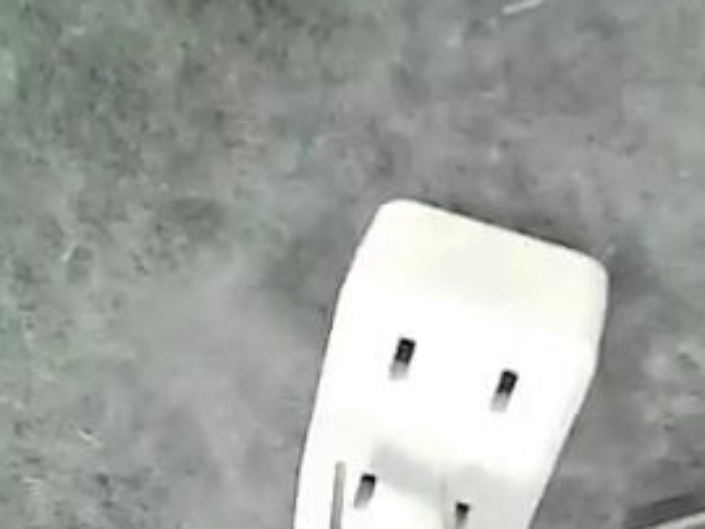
How far is the spot at pixel (643, 284) from me, looking through this camera, in centimetres? 15.2 centimeters.
How far is the spot at pixel (682, 210) from me, looking through this camera, in centimetres? 14.5 centimeters.
How far is the spot at pixel (465, 72) from me, looking through this camera, in centimetres? 14.3 centimeters.
How far is the spot at pixel (423, 223) from me, looking through this camera, in centimetres? 14.5 centimeters.
